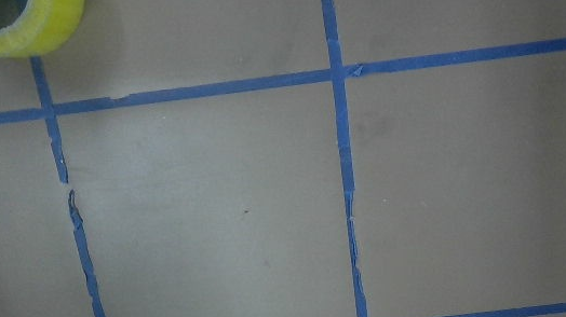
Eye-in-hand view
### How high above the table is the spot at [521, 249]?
0.000 meters.

